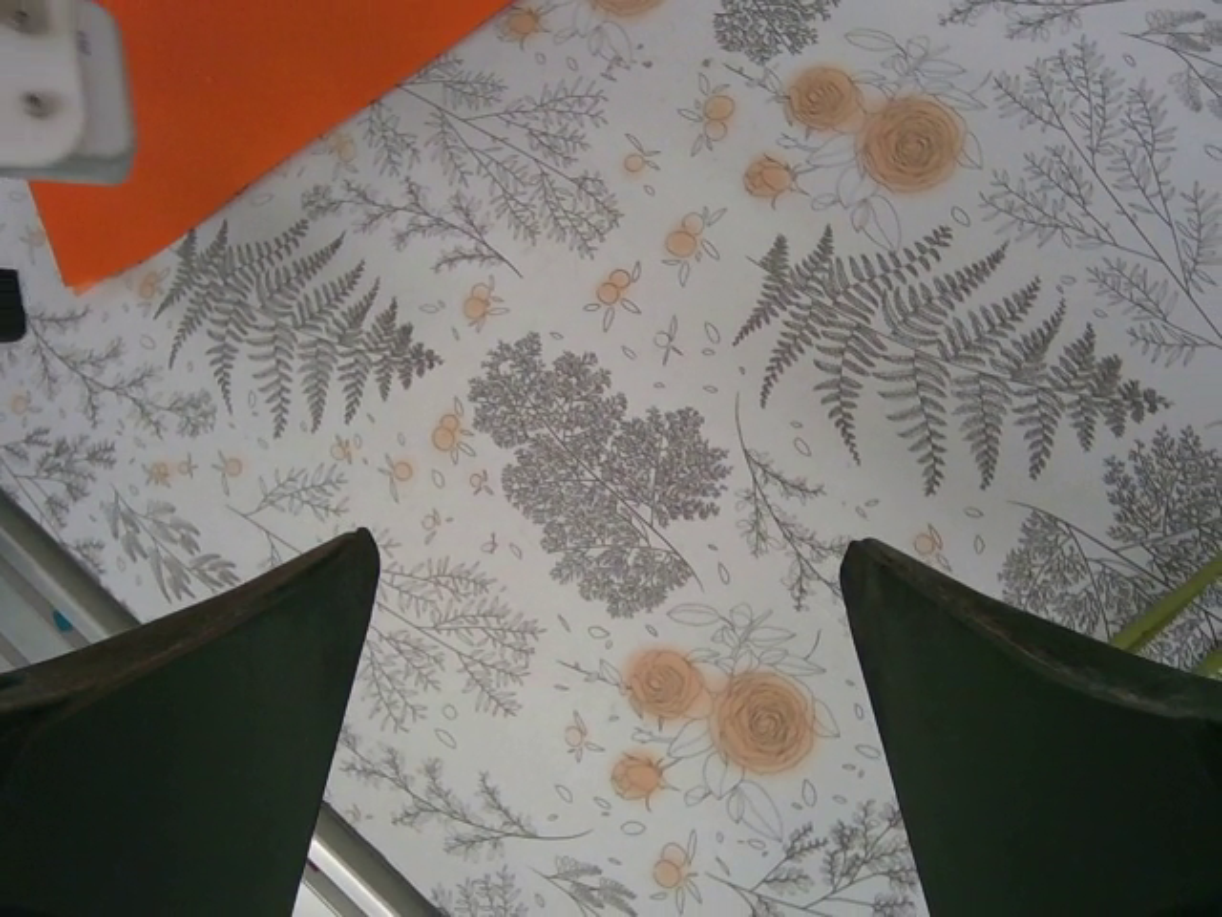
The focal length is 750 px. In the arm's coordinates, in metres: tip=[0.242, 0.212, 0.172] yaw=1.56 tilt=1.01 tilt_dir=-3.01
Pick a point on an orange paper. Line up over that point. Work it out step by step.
Orange paper: at (239, 81)
Where the gripper would land: (702, 551)
Offset right in the picture ~ -0.228 m
Offset up in the picture ~ 0.234 m
Picture right, in the arm's axes = (cos(yaw), sin(yaw)) = (cos(1.56), sin(1.56)) = (0.011, 1.000)
Picture up, in the arm's axes = (-sin(yaw), cos(yaw)) = (-1.000, 0.011)
Move = offset right * picture right + offset up * picture up = -0.228 * (0.011, 1.000) + 0.234 * (-1.000, 0.011) = (-0.237, -0.225) m
Target = tip + move = (0.242, 0.212) + (-0.237, -0.225) = (0.005, -0.013) m
Distance to move = sqrt((-0.237)**2 + (-0.225)**2) = 0.327 m
Already lined up (within 0.02 m)? 0.327 >= 0.02, so no
